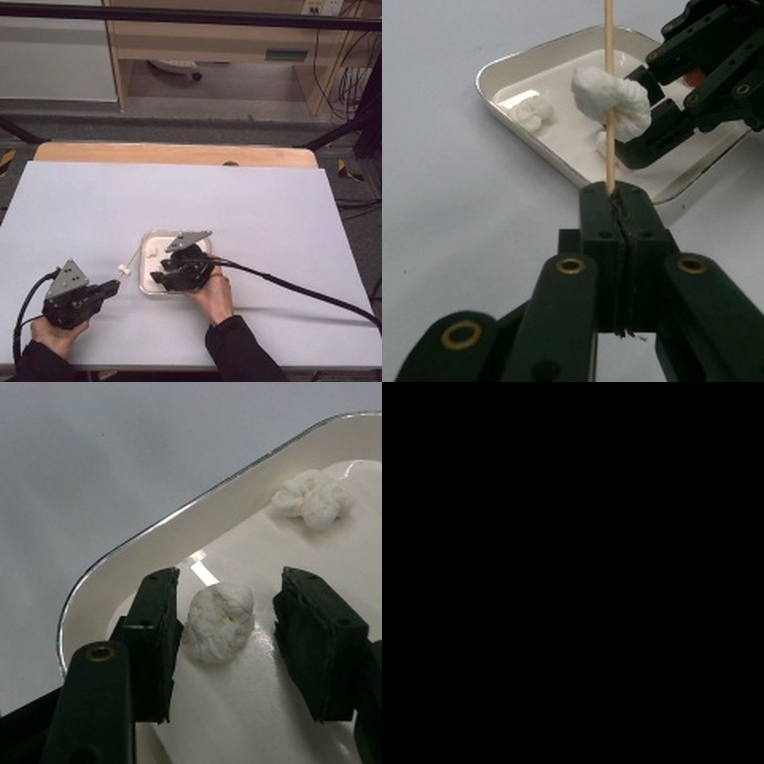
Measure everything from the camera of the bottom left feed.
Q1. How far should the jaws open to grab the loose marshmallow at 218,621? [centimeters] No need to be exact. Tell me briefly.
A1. The estimated width of the loose marshmallow at 218,621 is 2 cm.

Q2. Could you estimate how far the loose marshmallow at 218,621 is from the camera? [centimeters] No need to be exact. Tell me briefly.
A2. The range from the camera to the loose marshmallow at 218,621 is 11 cm.

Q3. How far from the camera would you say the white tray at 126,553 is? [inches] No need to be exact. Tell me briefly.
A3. Along the camera's viewing axis, the white tray at 126,553 is 5 in out.

